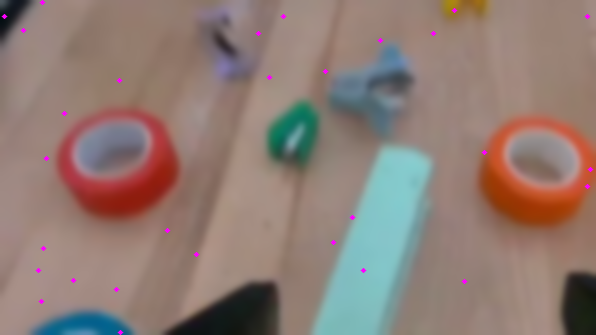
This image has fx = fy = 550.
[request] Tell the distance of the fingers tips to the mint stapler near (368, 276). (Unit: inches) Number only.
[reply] 5.3
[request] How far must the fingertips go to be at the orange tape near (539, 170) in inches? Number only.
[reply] 9.6
